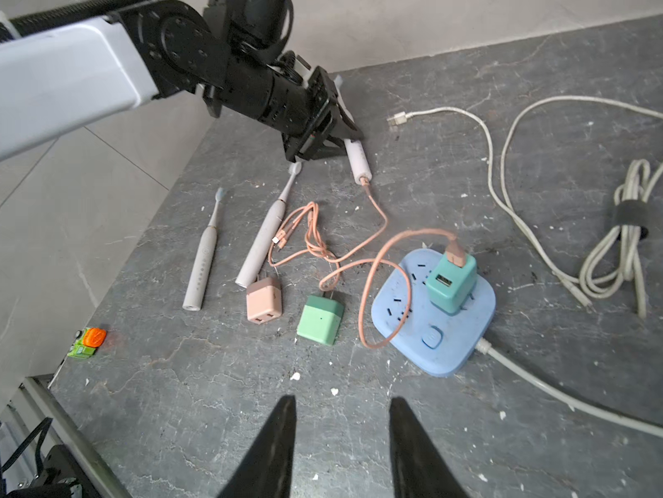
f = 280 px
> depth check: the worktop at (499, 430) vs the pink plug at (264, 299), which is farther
pink plug
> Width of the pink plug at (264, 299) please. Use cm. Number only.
4
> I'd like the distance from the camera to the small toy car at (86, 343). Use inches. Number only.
18
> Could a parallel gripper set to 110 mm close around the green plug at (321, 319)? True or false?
true
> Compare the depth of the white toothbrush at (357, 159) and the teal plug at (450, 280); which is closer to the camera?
teal plug
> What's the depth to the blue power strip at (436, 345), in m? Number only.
0.24
